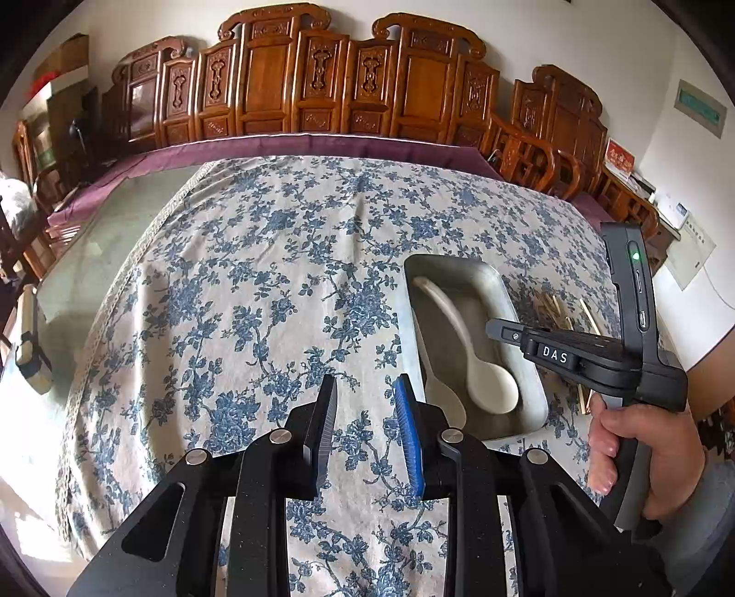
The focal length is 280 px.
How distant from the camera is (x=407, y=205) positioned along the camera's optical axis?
18.91 inches

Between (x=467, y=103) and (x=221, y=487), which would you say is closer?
(x=221, y=487)

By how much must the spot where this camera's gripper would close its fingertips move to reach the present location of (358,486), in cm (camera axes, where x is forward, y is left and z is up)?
(7.6, 0.7, -11.1)

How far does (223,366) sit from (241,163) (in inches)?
20.17

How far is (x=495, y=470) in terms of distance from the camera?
66mm

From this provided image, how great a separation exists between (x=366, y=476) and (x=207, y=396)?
167mm

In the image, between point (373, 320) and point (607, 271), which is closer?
point (373, 320)

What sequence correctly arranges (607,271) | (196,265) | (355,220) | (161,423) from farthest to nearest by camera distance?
(607,271) → (355,220) → (196,265) → (161,423)

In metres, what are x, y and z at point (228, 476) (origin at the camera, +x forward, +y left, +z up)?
(0.066, 0.041, -0.048)

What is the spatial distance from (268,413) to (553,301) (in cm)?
42.3

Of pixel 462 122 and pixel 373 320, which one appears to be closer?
pixel 373 320

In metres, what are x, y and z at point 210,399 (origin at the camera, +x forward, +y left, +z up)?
(0.234, 0.152, -0.084)

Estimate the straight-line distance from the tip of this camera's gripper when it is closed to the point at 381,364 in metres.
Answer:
0.154

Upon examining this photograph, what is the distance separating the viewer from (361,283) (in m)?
0.348

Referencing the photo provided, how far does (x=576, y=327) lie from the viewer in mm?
349

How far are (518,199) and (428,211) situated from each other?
0.305 m

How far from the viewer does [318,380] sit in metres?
0.264

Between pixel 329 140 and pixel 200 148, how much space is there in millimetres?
562

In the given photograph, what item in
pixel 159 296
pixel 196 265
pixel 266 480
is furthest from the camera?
pixel 196 265

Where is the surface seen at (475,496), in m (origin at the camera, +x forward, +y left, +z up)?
(0.053, -0.026, -0.044)

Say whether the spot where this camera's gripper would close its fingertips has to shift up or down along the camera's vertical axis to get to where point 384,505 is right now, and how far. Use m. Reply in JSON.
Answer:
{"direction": "down", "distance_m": 0.127}

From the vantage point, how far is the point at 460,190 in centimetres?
55.7

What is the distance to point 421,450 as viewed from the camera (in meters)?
0.074

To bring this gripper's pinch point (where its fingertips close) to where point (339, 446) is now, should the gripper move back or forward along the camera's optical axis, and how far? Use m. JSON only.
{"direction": "forward", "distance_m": 0.096}

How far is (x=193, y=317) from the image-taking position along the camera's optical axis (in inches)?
11.30

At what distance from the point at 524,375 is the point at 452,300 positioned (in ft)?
0.438

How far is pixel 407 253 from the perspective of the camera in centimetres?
39.4
